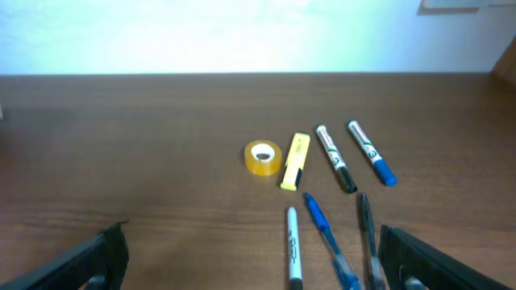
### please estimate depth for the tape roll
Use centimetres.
38.7

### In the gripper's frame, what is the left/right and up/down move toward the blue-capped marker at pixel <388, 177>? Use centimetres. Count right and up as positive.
17.7, -11.5

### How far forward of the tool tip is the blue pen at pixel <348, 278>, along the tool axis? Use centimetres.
10.6

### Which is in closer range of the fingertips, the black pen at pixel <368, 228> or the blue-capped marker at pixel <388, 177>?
black pen

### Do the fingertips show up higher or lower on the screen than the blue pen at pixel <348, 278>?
Higher

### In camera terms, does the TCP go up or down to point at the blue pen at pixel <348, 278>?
down

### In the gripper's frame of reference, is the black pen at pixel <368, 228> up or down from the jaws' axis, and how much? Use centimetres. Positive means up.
-13.9

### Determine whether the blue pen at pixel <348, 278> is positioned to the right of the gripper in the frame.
Yes

